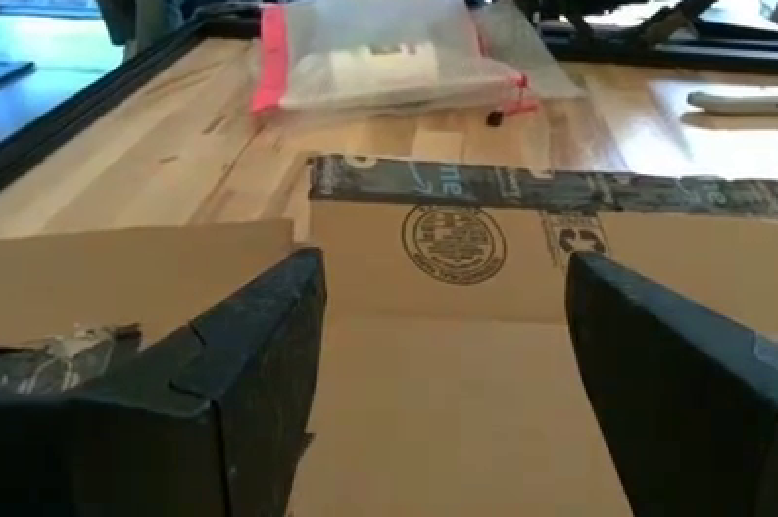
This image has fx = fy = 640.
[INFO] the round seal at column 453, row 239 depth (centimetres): 31.7
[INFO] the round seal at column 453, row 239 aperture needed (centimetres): 5.3
